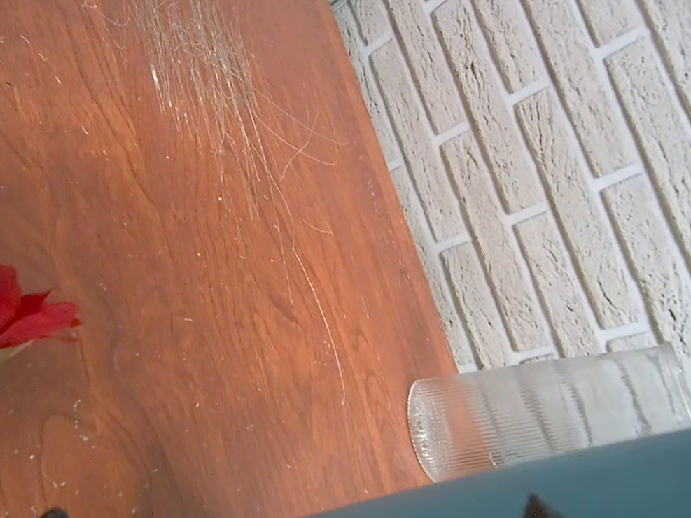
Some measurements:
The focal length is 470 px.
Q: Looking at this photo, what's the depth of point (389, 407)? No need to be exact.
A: Approximately 16 inches.
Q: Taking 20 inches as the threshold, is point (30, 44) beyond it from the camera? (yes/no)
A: No.
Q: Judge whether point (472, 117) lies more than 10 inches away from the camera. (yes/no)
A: Yes.
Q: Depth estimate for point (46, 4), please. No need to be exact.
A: Approximately 9 inches.
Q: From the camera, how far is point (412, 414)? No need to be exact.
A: Approximately 17 inches.
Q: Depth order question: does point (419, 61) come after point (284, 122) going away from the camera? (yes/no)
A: Yes.
